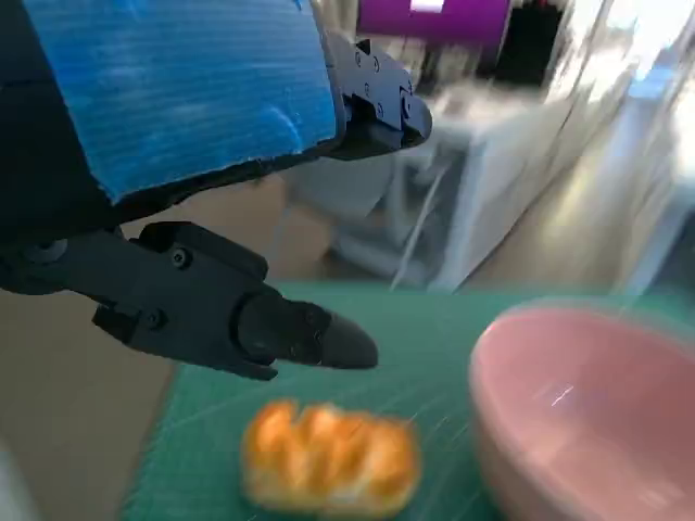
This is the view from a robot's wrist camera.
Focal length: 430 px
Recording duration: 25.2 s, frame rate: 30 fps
how much farther is the spot at 99,469 compared to the bowl located at 592,403
about 62.9 cm

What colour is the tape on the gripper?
Bright blue

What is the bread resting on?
The bread is resting on the green mat.

What's the as-the-crow-flies distance from the long roll located at 328,459 to the bowl located at 592,403?
about 21.0 cm

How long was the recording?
25.2 s

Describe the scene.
A black gripper with blue tape reaches over a green mat holding a bread-like item with a golden-orange top and a pink bowl. Behind the mat is a blurry room with pale furniture, a purple screen and a shiny floor.

